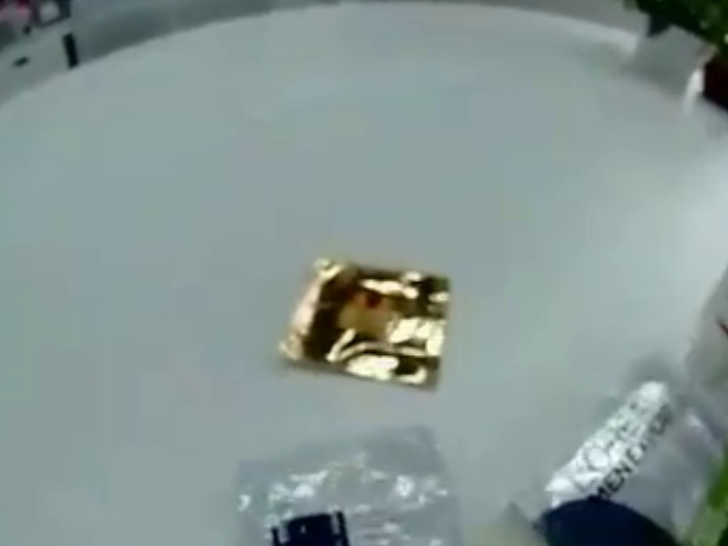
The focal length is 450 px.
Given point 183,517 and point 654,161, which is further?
point 654,161

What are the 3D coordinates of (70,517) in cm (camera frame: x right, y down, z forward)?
(-10.7, 8.2, 11.9)

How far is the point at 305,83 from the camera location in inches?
16.64

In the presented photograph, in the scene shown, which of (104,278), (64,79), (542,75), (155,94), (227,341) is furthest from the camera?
(64,79)

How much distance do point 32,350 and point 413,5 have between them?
103.3cm

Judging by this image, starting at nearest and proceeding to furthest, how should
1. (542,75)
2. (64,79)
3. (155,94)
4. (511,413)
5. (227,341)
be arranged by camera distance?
(511,413), (227,341), (155,94), (542,75), (64,79)

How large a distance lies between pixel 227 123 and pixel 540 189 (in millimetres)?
246

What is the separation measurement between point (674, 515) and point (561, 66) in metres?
0.638

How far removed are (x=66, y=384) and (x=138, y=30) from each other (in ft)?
3.103

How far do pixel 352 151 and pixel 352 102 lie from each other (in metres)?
0.099

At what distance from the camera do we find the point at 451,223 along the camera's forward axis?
246mm

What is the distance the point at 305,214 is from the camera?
248 millimetres

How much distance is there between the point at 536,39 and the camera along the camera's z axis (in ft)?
2.395

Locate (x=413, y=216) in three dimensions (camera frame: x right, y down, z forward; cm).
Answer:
(2.8, -3.2, 24.9)

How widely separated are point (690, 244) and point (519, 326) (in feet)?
0.600

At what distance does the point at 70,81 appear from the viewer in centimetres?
56.1

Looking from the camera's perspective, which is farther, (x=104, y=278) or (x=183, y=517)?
(x=104, y=278)

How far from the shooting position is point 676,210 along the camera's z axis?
29.2cm

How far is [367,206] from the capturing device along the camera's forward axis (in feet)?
0.837

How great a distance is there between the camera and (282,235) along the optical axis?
234 millimetres

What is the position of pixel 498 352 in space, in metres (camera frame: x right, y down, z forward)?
(0.057, 0.032, 0.181)

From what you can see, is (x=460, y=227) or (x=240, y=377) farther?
(x=460, y=227)

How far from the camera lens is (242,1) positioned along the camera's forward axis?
35.27 inches
